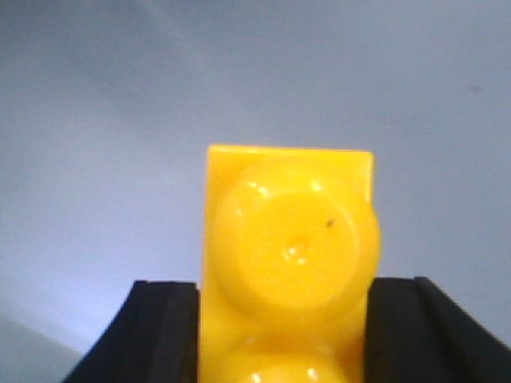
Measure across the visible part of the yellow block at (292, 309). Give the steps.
Physical size ≈ 3.1 cm
Endpoints: (200, 306), (364, 313)
Size in pixels = √((364 - 200)² + (313 - 306)²) = 164 px
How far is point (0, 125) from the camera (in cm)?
110.8
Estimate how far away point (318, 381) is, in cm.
9.3
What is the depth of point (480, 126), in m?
1.238
